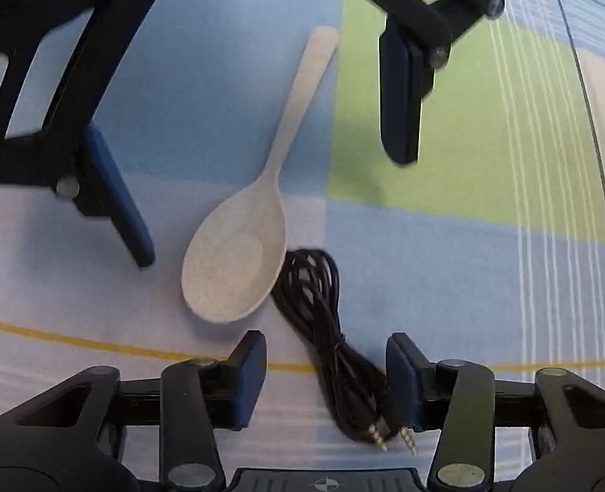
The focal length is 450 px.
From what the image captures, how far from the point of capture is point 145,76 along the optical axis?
0.515 ft

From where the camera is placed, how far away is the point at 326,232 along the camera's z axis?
15.8cm

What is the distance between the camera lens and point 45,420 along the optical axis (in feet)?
0.23

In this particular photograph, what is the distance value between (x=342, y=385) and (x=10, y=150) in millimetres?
116

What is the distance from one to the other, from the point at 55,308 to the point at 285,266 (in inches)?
2.98

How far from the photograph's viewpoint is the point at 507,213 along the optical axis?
179mm

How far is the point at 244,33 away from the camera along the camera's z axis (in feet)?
0.57

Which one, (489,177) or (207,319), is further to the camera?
(489,177)

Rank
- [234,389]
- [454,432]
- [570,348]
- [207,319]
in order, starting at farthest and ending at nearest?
[570,348] → [207,319] → [234,389] → [454,432]

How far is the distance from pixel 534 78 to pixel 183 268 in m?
0.20

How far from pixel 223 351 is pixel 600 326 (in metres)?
0.16

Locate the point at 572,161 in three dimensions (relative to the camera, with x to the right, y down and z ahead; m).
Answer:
(0.134, -0.042, 0.198)

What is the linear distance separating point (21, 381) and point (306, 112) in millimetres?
138

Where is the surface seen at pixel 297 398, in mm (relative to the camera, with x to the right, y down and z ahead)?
(-2, 48, 140)

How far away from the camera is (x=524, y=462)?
0.472 feet

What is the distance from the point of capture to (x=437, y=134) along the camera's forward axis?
182mm

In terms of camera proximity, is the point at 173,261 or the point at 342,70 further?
the point at 342,70

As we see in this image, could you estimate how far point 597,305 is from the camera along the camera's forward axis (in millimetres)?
178

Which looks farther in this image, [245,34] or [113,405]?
[245,34]

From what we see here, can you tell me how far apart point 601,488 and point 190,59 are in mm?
178

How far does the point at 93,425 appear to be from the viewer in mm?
67

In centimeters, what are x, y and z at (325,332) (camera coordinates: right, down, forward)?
(0.7, 2.7, 14.4)

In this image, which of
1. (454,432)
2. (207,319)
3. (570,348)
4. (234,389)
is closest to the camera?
(454,432)
